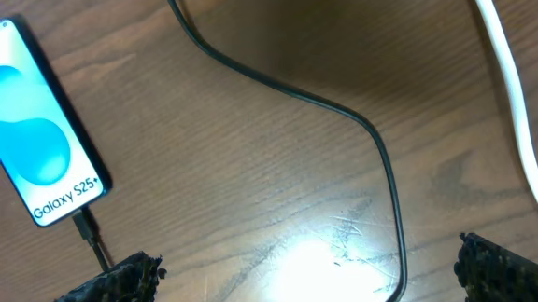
Query: Need the left-right offset of the phone wrt the fingertips. In m, please. Tell me briefly.
Result: Estimate: 0.195 meters left.
Query: The phone: how far in front of the fingers, along the direction the hand points (m)? Tell me briefly.
Result: 0.143 meters along the approach axis.
